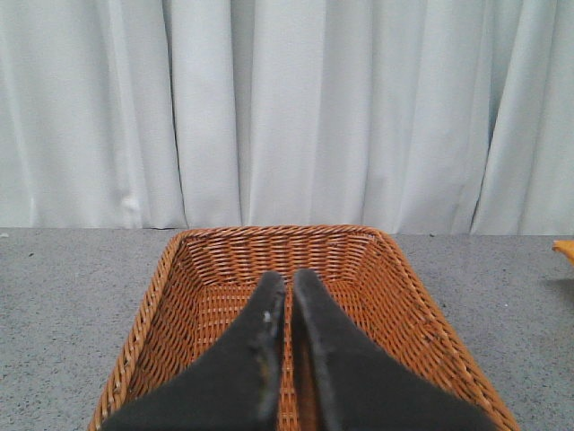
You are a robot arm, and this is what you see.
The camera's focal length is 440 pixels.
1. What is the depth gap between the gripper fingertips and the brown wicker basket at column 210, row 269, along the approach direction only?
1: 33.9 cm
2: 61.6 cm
1
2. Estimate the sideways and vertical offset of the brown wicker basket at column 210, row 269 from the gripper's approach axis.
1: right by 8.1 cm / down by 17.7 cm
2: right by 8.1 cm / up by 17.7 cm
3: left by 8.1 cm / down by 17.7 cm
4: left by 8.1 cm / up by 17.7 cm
3
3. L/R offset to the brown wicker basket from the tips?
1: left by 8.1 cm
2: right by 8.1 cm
1
